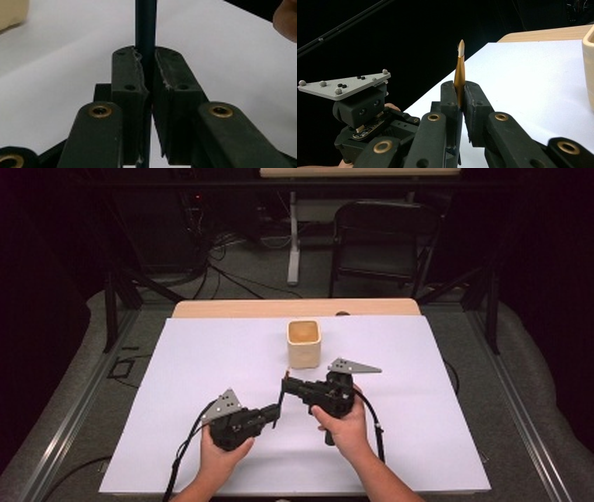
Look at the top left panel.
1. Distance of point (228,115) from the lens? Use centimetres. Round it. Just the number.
8
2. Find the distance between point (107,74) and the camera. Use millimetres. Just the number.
260
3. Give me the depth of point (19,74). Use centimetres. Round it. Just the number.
23
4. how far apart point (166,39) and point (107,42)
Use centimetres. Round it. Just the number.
8
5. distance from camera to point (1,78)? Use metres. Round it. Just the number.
0.22
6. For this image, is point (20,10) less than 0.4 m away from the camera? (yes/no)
Yes.
